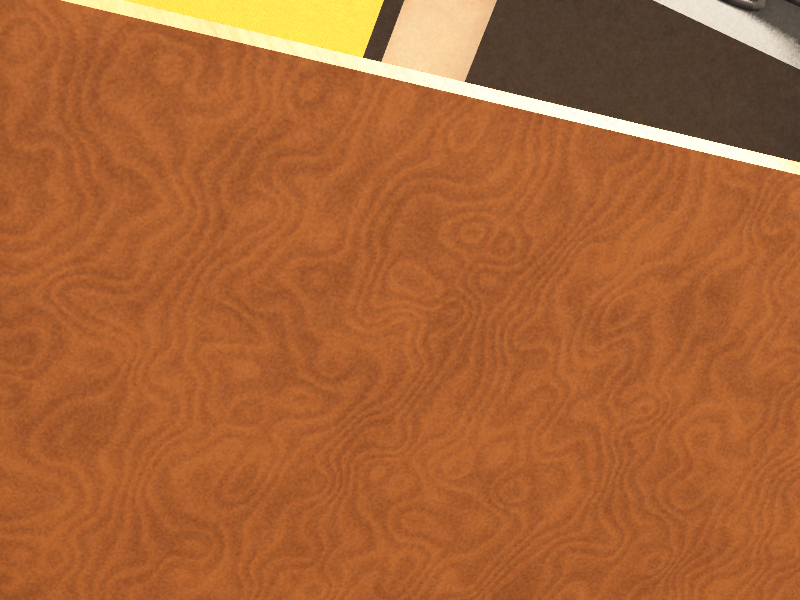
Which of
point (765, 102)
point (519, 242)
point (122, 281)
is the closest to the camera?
point (122, 281)

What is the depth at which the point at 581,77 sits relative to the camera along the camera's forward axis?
3.496ft

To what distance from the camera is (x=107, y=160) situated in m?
0.845

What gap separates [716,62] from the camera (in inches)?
40.62

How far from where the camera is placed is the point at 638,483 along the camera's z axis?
1.051 m

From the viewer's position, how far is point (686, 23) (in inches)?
40.64

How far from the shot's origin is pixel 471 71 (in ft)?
3.582

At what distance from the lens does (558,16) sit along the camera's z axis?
106.1 centimetres

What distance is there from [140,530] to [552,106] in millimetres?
316

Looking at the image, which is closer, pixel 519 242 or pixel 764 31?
pixel 519 242

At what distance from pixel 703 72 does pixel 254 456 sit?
34.2cm

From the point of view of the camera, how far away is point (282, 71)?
847mm

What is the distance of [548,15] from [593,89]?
51 millimetres

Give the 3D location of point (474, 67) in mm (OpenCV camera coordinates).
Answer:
(45, -142, 1090)

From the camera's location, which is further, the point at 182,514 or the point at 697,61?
the point at 697,61

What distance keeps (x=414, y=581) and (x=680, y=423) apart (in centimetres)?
18.0

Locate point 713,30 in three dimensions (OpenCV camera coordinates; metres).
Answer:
(0.180, -0.155, 1.027)

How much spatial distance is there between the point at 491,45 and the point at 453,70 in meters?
0.039

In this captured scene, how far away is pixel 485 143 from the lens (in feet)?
2.954

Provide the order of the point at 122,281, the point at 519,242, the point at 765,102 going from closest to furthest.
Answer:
the point at 122,281 → the point at 519,242 → the point at 765,102

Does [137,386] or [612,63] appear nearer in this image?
[137,386]

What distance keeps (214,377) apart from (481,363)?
0.484ft

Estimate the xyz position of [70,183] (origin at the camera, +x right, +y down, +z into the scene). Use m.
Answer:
(-0.156, -0.055, 0.846)
